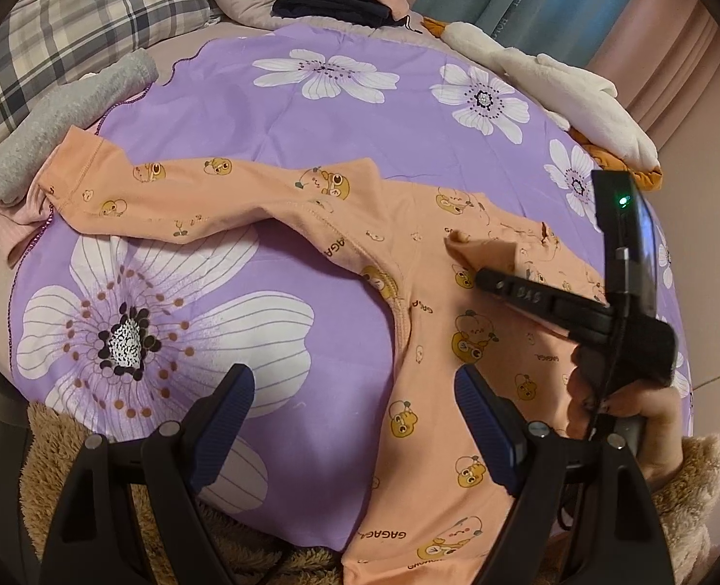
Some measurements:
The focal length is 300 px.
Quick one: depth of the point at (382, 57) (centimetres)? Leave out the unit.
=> 48.0
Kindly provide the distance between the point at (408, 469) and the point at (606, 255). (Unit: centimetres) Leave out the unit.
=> 17.2
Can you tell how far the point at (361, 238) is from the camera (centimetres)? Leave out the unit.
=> 19.7
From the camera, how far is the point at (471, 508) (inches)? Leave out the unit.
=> 6.2
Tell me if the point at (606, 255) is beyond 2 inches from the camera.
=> yep
